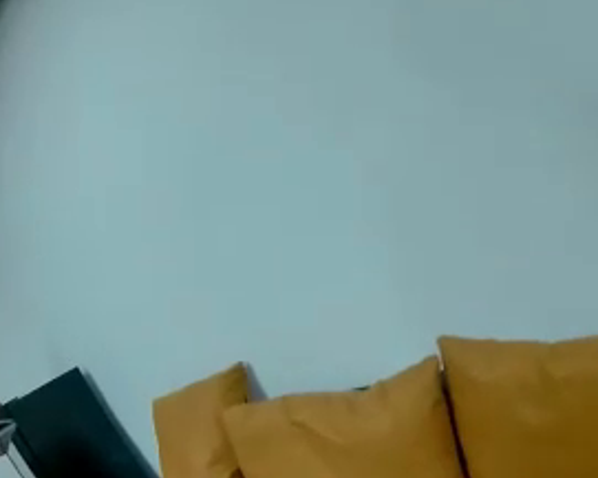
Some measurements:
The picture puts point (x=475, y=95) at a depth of 52.3 cm.
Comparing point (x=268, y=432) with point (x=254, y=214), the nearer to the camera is point (x=268, y=432).
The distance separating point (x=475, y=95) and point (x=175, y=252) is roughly 75.0 cm.
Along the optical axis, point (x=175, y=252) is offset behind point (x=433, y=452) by 50.1 cm.
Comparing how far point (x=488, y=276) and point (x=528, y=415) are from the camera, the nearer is point (x=528, y=415).
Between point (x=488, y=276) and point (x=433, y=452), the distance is 32.5 cm.
